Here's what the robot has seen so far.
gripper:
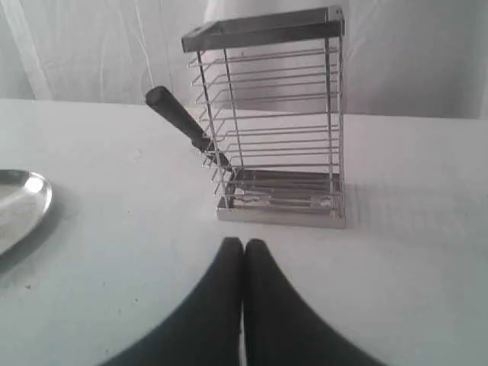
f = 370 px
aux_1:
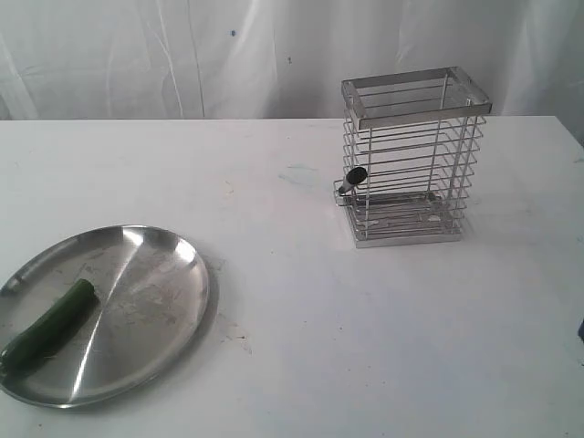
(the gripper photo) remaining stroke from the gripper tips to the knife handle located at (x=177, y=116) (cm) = 27.0
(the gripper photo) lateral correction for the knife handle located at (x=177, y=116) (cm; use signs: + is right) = -6.2
